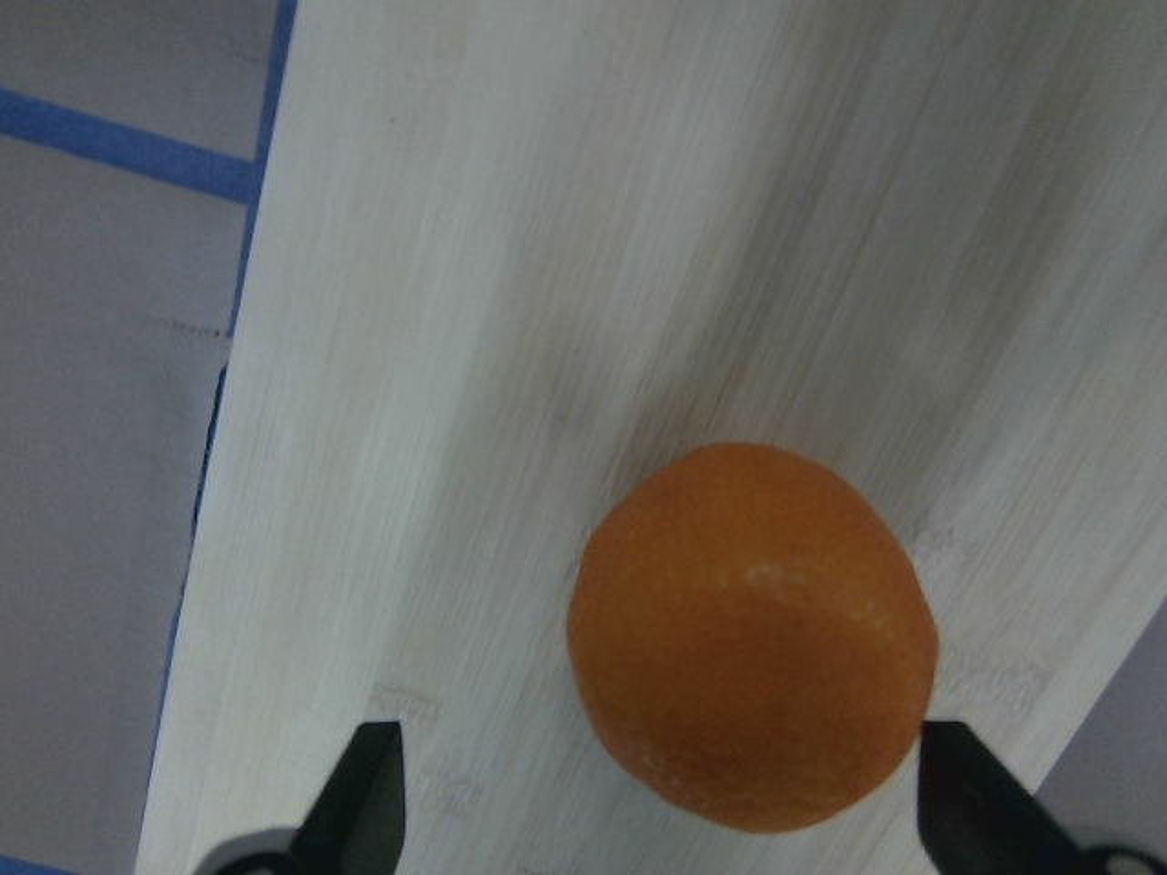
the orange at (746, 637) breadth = 6.8 cm
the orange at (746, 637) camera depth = 14.3 cm
